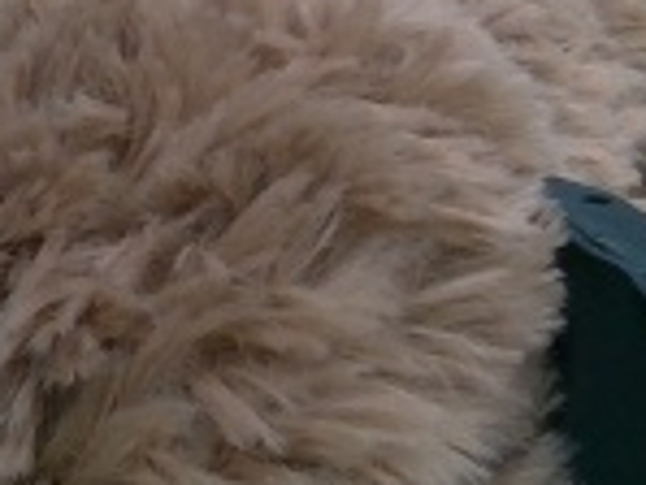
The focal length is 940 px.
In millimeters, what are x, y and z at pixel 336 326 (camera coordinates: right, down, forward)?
(1, 7, 80)

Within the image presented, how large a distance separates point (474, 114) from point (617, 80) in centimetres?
3.3

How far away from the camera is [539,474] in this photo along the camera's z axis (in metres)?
0.09

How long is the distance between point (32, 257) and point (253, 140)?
2.2 centimetres

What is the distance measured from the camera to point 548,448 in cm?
9.1

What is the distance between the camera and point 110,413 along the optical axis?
0.07m

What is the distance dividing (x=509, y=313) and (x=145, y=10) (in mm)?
43

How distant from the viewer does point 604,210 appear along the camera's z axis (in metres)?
0.10

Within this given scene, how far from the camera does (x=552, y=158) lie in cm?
10.1

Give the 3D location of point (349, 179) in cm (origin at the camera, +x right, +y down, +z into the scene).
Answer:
(0.2, -0.6, 8.4)

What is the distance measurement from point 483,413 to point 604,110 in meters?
0.05

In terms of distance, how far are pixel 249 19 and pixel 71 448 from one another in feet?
0.14

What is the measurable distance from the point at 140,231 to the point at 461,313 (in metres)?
0.03

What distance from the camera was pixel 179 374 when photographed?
77 millimetres

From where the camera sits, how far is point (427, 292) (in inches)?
3.36

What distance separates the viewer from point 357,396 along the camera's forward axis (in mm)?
80

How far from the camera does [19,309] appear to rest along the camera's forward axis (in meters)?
0.08

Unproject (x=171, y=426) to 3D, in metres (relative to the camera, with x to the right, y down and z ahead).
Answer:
(-0.012, 0.015, 0.075)
